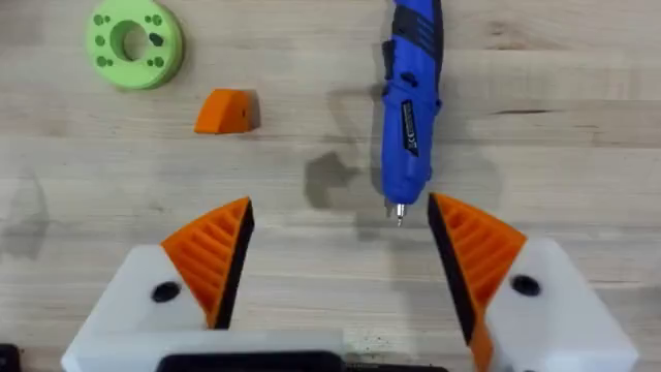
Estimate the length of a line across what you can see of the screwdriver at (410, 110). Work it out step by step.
Physical size: about 5.0 cm
Endpoints: (383, 110), (438, 111)
Apparent size = sqrt((438 - 383)^2 + (111 - 110)^2) = 55 px
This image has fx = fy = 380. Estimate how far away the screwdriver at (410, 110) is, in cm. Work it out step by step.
Distance from the camera = focal length * physical size / apparent size = 380 * 5.0 / 55 = 34.5 cm
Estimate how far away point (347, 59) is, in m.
0.37
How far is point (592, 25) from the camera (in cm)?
35.3
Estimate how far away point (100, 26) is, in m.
0.36
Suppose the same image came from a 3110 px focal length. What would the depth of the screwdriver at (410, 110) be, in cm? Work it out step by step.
Distance from the camera = focal length * physical size / apparent size = 3110 * 5.0 / 55 = 282.7 cm
